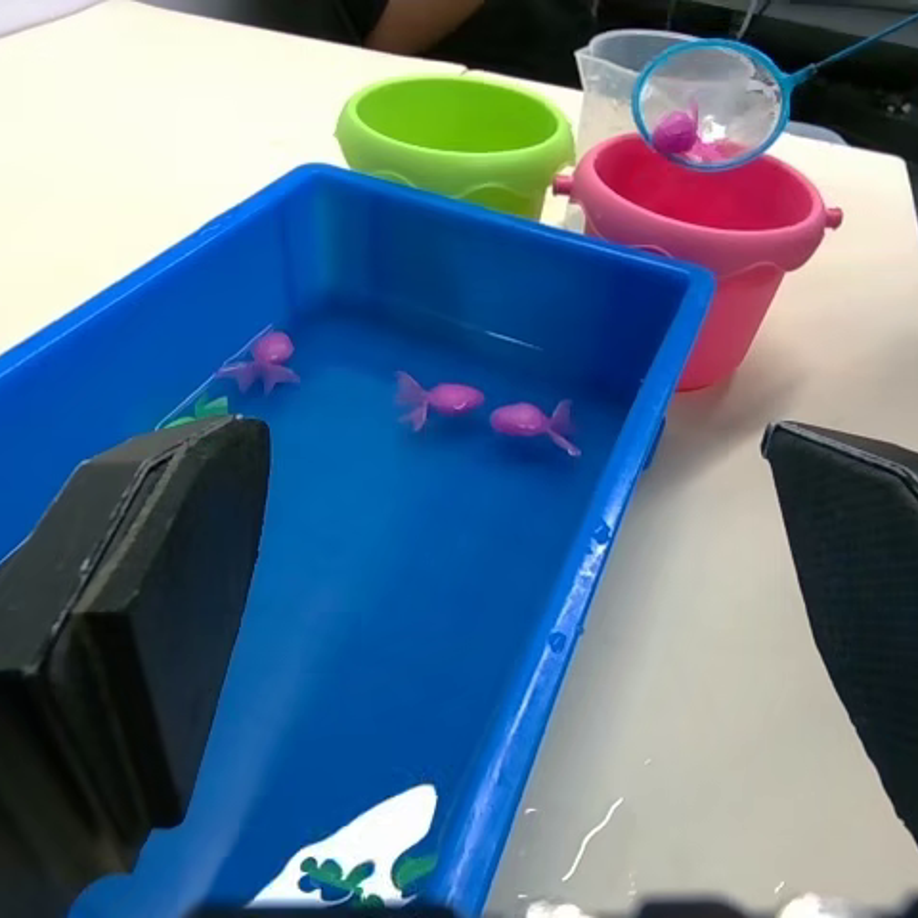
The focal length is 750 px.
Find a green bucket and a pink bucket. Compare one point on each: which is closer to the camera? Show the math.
Green bucket: at (465, 138), depth: about 41.7 cm
Pink bucket: at (758, 205), depth: about 36.7 cm
Depths: 36.7 < 41.7
Closer: pink bucket
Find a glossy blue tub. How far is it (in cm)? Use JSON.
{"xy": [431, 563], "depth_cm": 26.7}
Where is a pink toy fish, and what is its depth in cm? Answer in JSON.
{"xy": [452, 396], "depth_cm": 32.3}
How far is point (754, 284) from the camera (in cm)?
31.9
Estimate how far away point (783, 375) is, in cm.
38.6
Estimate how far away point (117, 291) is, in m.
0.259
